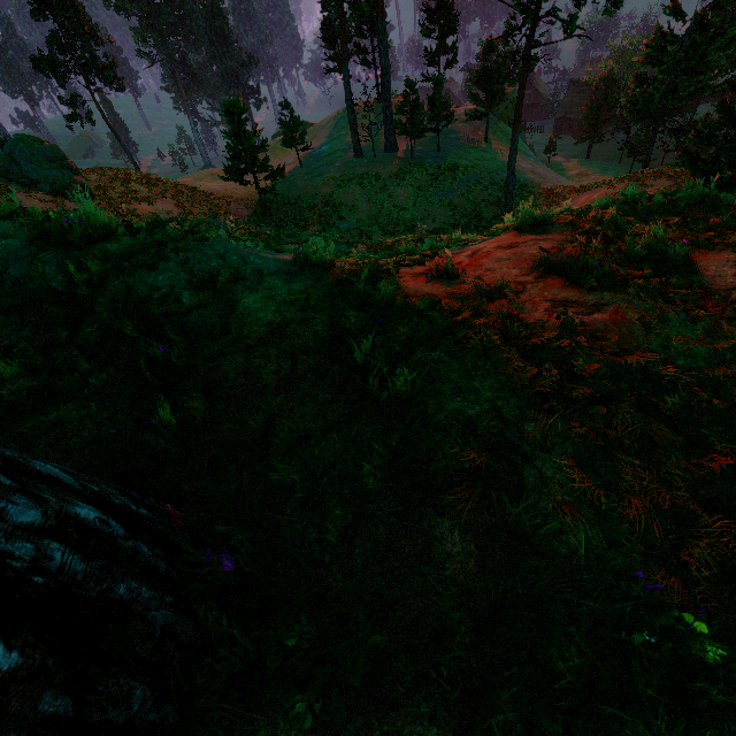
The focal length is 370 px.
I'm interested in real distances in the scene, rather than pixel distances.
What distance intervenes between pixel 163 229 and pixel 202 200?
31723mm

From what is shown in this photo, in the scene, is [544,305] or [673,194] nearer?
[544,305]

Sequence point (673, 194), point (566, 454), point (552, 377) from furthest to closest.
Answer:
point (673, 194) > point (552, 377) > point (566, 454)

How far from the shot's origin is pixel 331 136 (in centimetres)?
4928

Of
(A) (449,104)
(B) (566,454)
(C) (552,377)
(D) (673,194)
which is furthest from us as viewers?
(A) (449,104)

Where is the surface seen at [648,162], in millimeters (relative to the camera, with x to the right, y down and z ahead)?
(29177, -21389, 38344)

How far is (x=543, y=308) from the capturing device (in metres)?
3.48

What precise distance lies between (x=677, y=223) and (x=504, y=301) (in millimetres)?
4495

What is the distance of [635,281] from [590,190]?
98.1 ft

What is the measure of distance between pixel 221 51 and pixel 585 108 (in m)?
65.1

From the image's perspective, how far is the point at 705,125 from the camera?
16.5 meters

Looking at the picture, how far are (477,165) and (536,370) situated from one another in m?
38.1

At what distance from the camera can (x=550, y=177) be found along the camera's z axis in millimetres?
36344

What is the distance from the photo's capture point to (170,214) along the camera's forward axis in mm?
25797

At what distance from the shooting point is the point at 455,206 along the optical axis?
100ft

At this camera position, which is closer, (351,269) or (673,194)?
(351,269)

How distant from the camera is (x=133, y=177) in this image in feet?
95.0

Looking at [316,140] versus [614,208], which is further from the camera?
[316,140]

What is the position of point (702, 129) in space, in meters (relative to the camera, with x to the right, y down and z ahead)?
(15.05, -10.75, 16.58)

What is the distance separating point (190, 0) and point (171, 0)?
25.6 ft

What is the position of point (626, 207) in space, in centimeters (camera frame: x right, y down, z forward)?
(517, -321, 737)

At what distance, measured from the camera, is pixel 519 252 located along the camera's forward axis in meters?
4.90

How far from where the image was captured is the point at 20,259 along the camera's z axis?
13.7 feet
